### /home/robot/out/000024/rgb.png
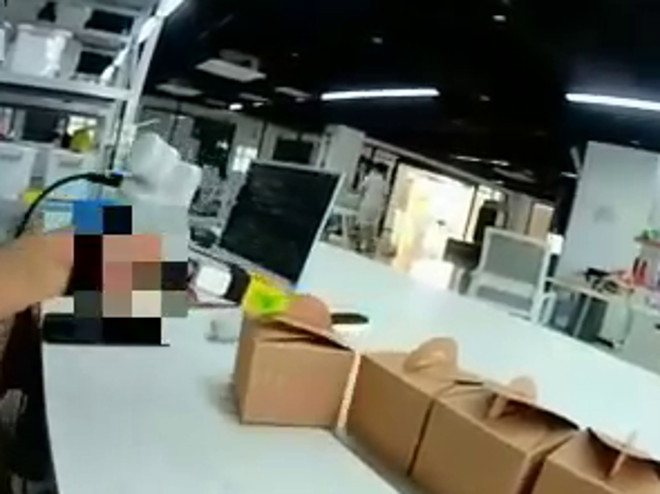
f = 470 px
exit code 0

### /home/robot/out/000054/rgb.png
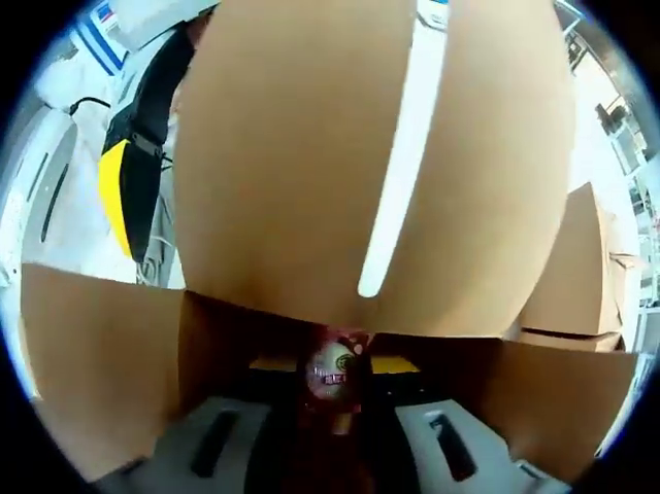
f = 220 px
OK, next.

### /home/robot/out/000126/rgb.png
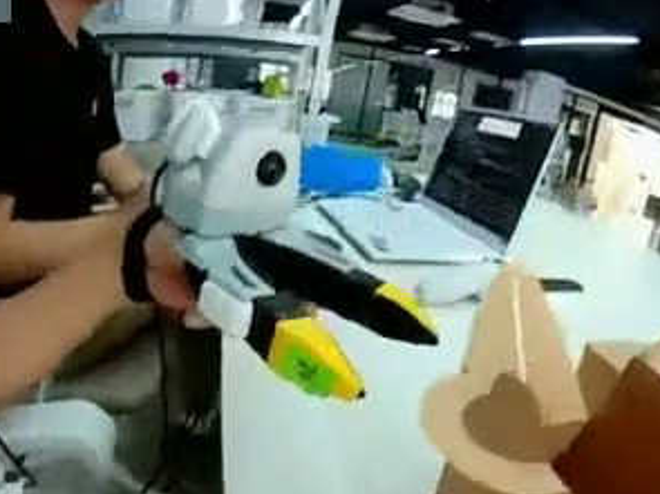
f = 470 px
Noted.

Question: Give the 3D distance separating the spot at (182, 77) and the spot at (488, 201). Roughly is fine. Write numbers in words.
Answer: three hundred fifty-eight centimetres

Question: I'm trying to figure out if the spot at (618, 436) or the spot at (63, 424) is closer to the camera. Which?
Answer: the spot at (618, 436)

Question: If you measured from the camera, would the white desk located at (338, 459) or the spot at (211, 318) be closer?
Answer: the spot at (211, 318)

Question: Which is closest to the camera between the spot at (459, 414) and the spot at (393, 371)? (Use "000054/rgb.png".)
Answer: the spot at (459, 414)

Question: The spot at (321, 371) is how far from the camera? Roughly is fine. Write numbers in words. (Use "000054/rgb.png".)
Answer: nine centimetres

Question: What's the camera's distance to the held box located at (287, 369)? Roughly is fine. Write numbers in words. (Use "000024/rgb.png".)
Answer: forty-one centimetres

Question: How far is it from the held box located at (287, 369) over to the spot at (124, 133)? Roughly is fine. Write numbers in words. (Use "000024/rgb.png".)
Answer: one hundred ninety-five centimetres

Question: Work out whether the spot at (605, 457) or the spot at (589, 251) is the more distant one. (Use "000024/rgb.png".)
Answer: the spot at (589, 251)

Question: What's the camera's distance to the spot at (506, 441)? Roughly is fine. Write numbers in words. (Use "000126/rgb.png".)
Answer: fifteen centimetres

